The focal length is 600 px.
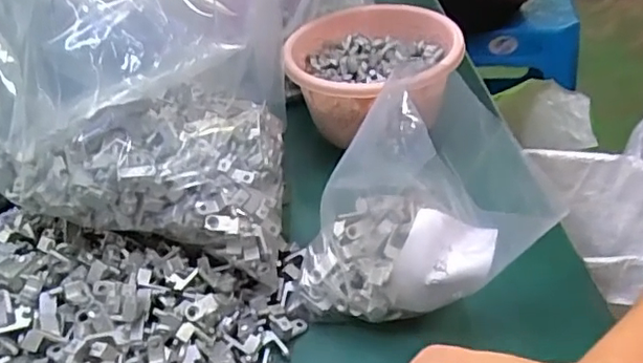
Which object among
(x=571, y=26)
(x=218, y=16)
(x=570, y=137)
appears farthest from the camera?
(x=571, y=26)

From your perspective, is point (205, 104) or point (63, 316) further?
point (205, 104)

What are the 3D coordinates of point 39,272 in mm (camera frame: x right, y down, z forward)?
(-175, 56, 370)

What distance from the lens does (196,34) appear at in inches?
17.41

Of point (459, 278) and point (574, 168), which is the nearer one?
point (459, 278)

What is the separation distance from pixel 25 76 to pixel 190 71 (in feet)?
0.362

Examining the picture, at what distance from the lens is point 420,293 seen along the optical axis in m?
0.346

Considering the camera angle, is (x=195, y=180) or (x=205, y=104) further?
(x=205, y=104)

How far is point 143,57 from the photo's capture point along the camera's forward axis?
44.6 centimetres

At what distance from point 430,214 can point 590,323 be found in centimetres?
13.2

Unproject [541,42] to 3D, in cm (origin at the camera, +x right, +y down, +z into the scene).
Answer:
(41.2, -25.9, 111.6)

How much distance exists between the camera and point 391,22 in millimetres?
546

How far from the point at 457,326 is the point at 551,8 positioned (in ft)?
2.996

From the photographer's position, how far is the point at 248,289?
404mm

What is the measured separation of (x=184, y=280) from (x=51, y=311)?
78 millimetres

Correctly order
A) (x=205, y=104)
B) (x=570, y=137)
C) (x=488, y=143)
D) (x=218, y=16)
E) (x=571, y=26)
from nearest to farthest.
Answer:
(x=488, y=143) < (x=218, y=16) < (x=205, y=104) < (x=570, y=137) < (x=571, y=26)

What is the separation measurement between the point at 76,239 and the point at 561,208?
1.031 feet

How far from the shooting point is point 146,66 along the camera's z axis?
1.491 ft

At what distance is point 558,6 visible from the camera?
3.659 feet

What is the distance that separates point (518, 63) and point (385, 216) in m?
0.862

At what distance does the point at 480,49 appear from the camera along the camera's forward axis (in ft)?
3.693

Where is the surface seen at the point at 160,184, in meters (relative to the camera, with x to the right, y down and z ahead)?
(-0.098, 0.002, 0.364)

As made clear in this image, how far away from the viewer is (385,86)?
0.452 meters
